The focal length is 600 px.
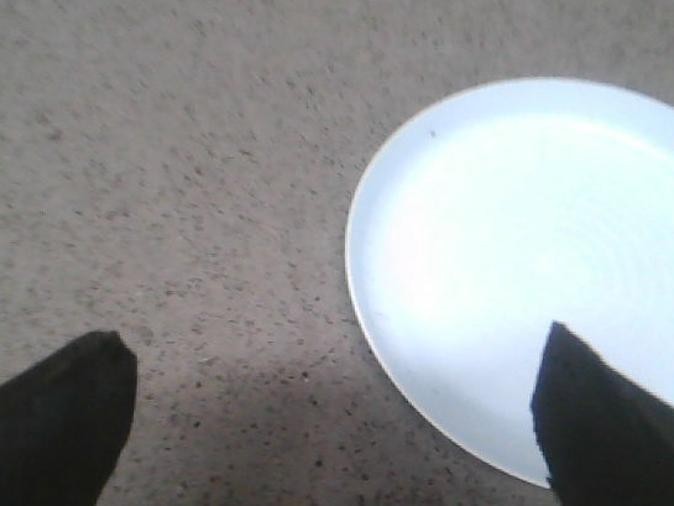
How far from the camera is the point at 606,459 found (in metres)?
0.085

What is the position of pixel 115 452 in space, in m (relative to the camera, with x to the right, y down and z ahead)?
(-0.035, 0.032, 0.098)

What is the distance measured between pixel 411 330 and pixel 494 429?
49 millimetres

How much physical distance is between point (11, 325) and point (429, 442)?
0.568 ft

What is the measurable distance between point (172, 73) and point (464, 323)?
0.645ft

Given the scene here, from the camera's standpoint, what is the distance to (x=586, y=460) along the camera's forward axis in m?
0.090

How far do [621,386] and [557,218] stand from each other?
204 millimetres

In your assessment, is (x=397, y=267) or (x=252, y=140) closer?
(x=397, y=267)

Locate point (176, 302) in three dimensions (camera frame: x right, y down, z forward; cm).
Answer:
(-6.7, 2.1, 25.4)

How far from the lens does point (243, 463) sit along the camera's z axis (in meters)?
0.224

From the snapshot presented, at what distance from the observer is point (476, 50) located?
0.327m

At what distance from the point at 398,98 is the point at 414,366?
0.468 feet

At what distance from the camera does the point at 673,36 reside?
13.01 inches

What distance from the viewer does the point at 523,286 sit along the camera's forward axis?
25.8 cm

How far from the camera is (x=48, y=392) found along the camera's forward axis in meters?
0.080

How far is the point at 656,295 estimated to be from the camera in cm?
25.5

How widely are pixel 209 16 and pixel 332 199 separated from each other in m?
0.140

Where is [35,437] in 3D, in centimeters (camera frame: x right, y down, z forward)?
(-3.8, 2.3, 7.7)

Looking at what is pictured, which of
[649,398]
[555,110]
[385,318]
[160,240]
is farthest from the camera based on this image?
[555,110]

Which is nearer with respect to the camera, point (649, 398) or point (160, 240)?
point (649, 398)

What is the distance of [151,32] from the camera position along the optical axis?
0.332m

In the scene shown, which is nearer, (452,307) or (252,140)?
(452,307)

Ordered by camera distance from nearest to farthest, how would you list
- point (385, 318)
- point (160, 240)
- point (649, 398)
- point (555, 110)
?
point (649, 398) → point (385, 318) → point (160, 240) → point (555, 110)
